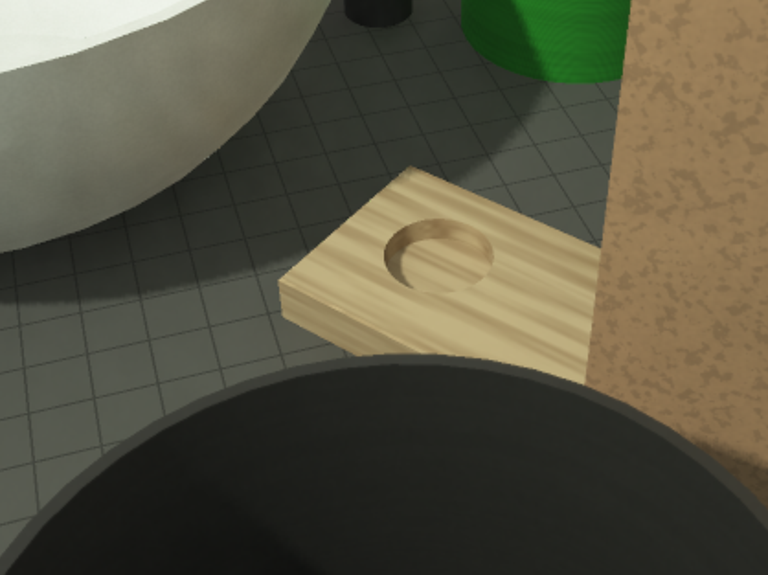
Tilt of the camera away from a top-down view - 46°
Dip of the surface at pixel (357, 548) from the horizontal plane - 90°
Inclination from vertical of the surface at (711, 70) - 0°
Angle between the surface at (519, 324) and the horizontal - 0°
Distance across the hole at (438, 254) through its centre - 2.3 cm
